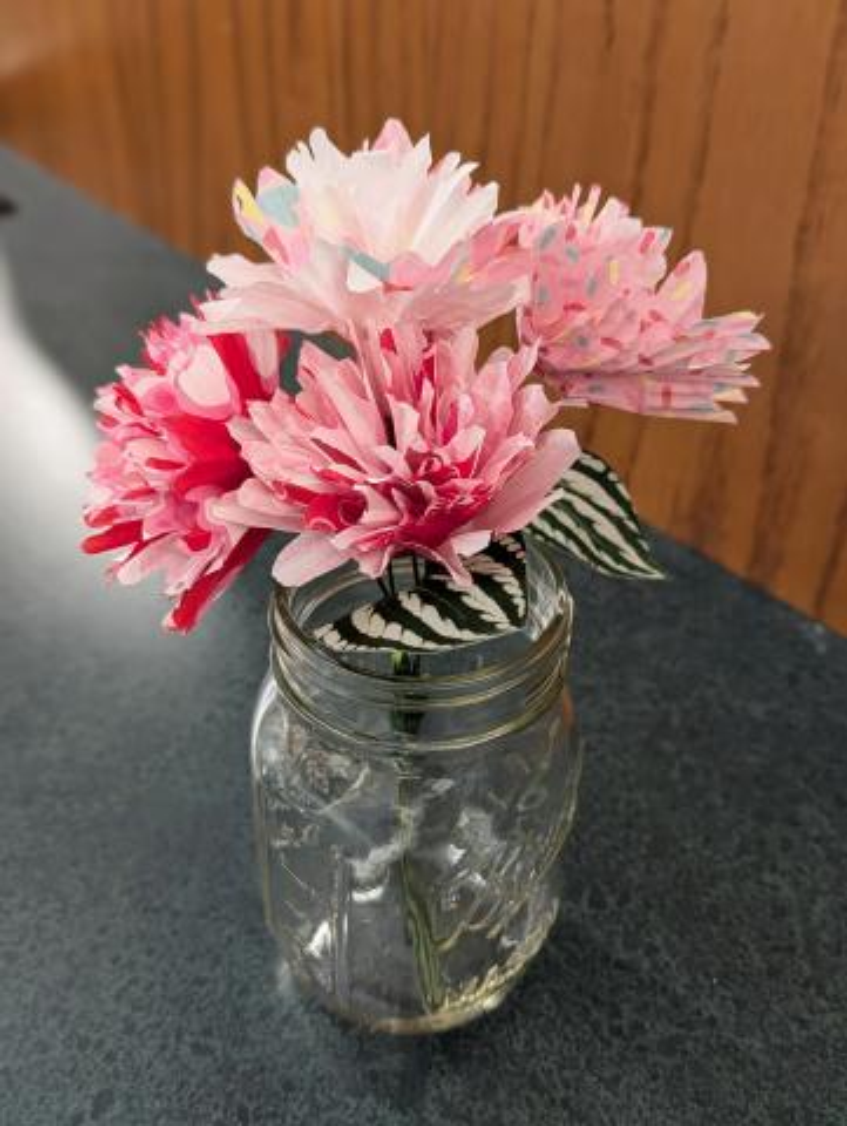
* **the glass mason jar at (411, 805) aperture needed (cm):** 8.1
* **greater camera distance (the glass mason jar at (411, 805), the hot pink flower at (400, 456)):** glass mason jar
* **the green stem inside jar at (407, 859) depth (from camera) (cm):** 47.8
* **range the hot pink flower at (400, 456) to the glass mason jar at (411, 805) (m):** 0.131
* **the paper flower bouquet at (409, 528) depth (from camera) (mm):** 373
